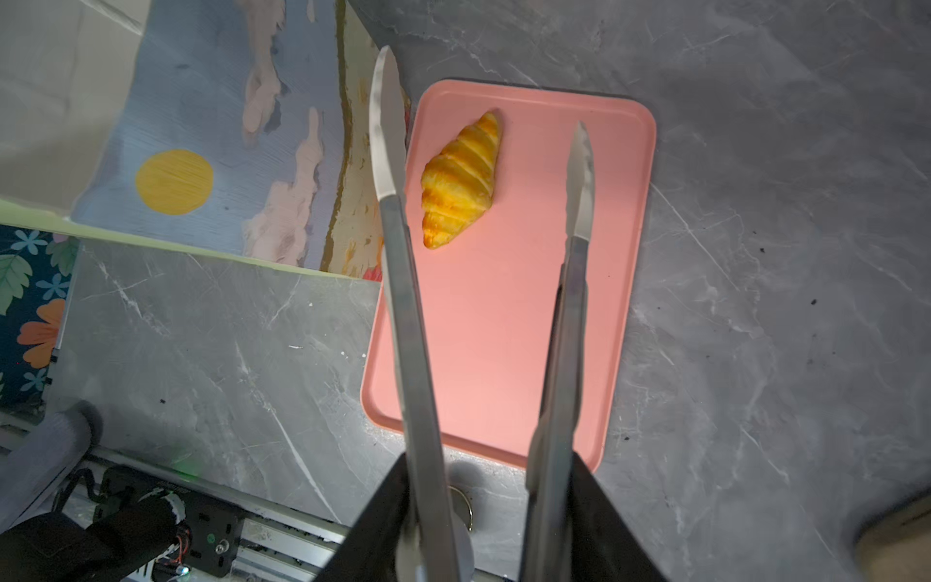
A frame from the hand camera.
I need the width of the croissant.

80mm.

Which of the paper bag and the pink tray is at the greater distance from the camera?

The pink tray.

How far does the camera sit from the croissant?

333mm.

